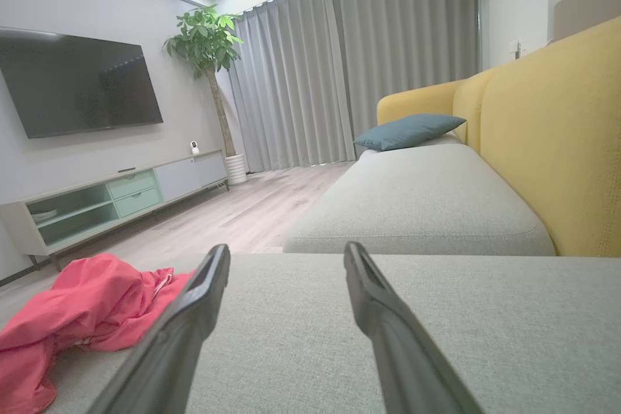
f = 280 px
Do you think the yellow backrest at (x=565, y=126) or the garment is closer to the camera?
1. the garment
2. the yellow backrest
1

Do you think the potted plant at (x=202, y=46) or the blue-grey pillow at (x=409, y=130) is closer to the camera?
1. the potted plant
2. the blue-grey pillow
2

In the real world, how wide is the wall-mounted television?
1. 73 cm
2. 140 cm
1

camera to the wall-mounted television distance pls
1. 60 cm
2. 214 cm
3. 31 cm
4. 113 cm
2

